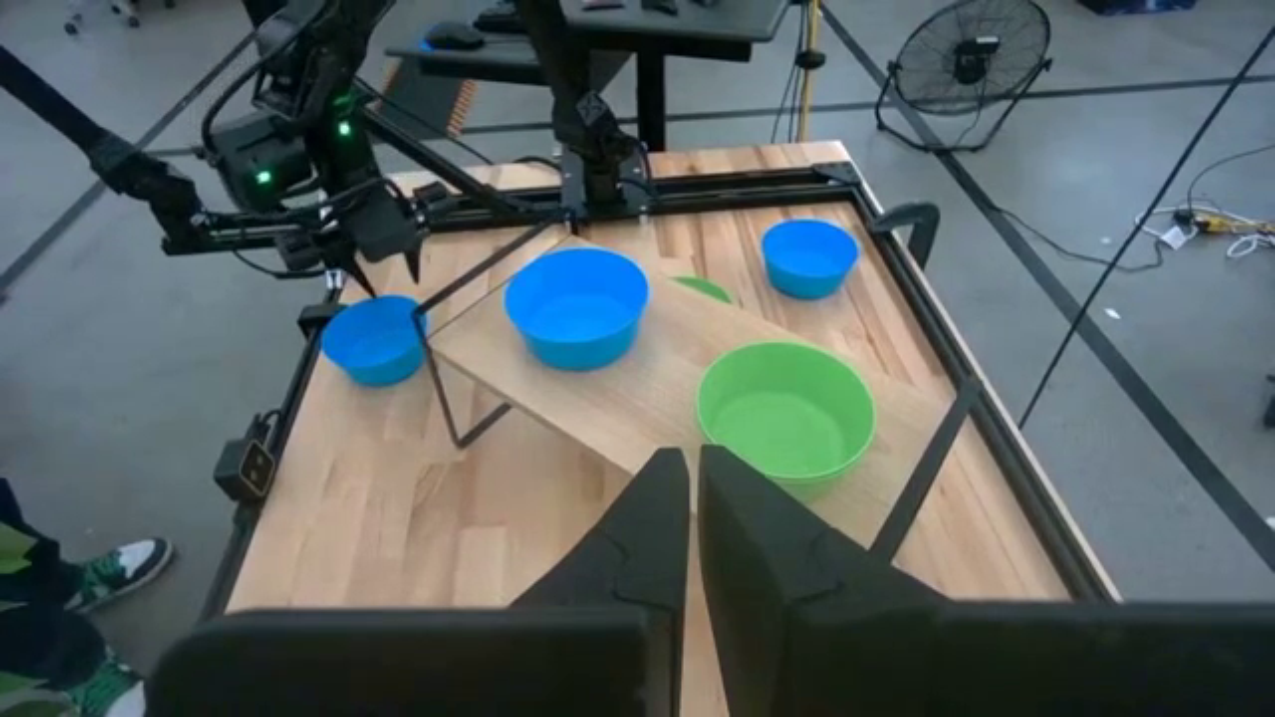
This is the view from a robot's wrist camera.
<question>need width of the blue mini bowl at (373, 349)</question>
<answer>About 10.1 cm</answer>
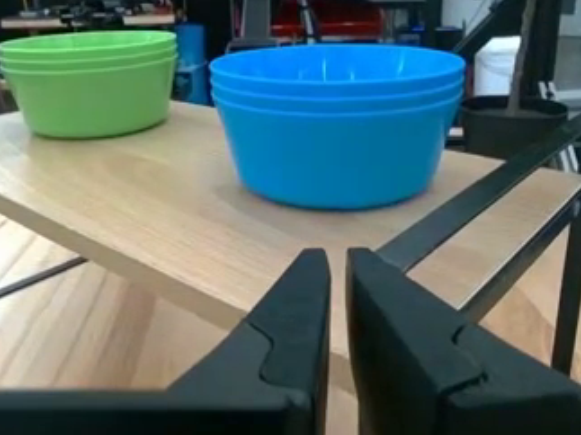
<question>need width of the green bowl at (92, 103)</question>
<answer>About 4.4 cm</answer>
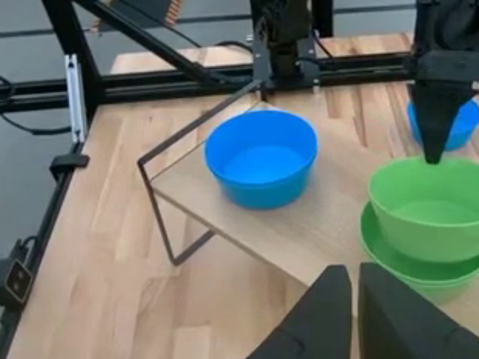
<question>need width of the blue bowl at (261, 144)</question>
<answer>About 11.6 cm</answer>
